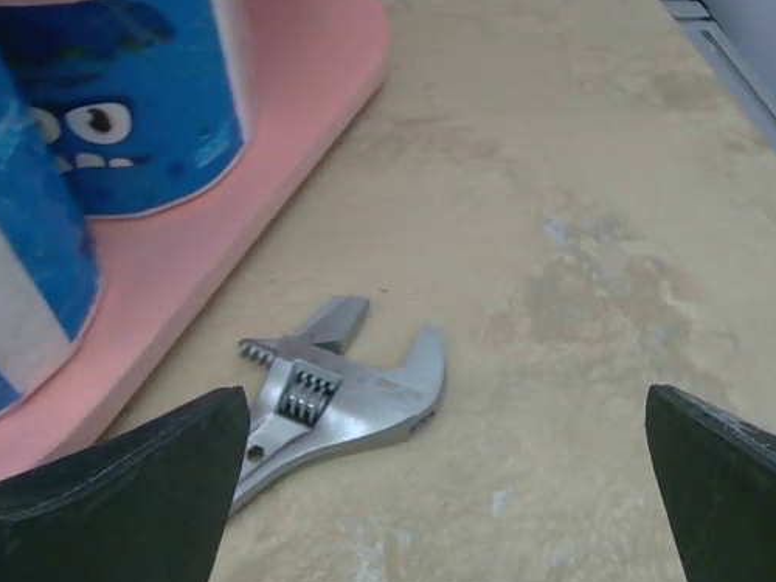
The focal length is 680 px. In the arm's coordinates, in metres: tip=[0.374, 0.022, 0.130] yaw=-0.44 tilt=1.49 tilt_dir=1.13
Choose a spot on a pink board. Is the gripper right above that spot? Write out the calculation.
Pink board: at (171, 253)
Spot straight below the gripper: (426, 566)
Error right in the picture ≈ -0.109 m
Error up in the picture ≈ 0.110 m
Picture right, in the arm's axes = (cos(yaw), sin(yaw)) = (cos(-0.44), sin(-0.44)) = (0.905, -0.426)
Picture up, in the arm's axes = (-sin(yaw), cos(yaw)) = (0.426, 0.905)
Move = error right * picture right + error up * picture up = -0.109 * (0.905, -0.426) + 0.110 * (0.426, 0.905) = (-0.052, 0.146) m
New position = tip + move = (0.374, 0.022) + (-0.052, 0.146) = (0.322, 0.168) m
Distance to move = sqrt((-0.052)^2 + 0.146^2) = 0.155 m
Lined up (within 0.02 m)? 0.155 >= 0.02, so no
